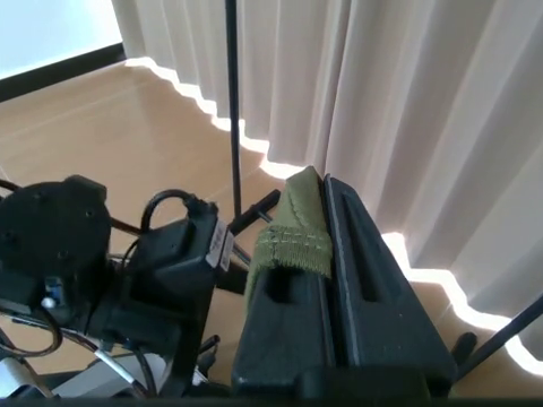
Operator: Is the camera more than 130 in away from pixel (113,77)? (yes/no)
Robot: No.
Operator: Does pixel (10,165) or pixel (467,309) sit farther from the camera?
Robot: Pixel (10,165).
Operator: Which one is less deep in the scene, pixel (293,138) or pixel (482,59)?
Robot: That's pixel (482,59).
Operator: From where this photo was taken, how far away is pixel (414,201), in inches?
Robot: Close to 39.1 in.
